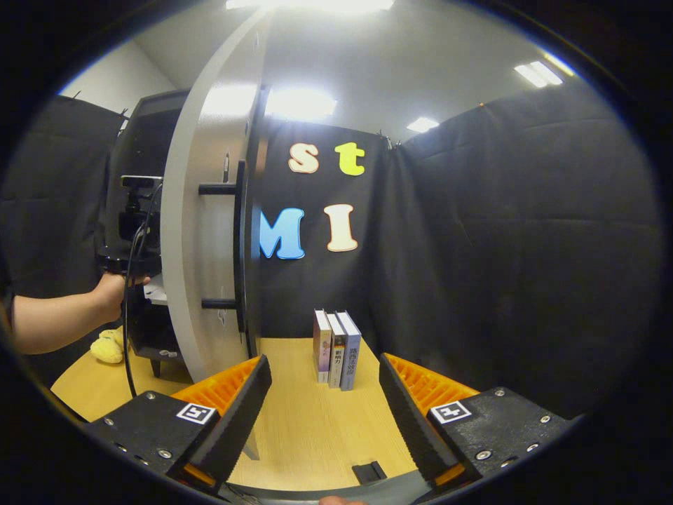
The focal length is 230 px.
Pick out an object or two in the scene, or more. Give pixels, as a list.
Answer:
- handle (238, 234)
- cabinet door (205, 232)

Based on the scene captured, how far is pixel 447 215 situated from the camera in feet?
2.962

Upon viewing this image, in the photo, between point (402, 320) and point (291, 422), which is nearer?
point (291, 422)

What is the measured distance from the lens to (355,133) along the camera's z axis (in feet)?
4.519

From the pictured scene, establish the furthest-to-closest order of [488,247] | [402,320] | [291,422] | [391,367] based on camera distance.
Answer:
[402,320] > [488,247] > [291,422] > [391,367]

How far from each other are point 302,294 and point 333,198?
0.604 meters

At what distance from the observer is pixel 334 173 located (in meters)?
1.255

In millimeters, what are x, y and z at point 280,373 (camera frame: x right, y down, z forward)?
(-167, 417, 574)

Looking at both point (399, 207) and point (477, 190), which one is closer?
point (477, 190)

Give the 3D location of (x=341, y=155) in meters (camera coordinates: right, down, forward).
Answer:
(0.035, -0.699, 1.301)

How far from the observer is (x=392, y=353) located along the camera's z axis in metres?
0.973

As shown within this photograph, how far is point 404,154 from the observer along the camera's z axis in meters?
1.222

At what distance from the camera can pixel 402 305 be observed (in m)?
1.020

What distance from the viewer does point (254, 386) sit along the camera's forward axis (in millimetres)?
103

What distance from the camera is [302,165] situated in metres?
1.204

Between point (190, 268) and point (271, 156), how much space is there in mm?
1232

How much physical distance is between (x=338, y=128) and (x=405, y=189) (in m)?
0.711

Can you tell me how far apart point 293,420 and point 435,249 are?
0.922 m
